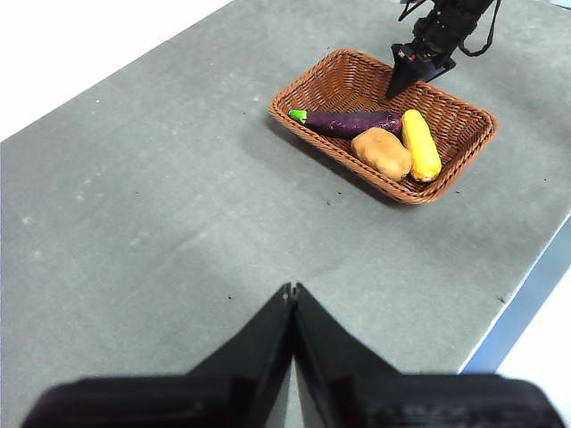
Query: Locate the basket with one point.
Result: <463, 133>
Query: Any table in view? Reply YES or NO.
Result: YES
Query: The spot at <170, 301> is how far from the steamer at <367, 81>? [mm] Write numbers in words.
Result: Not in view
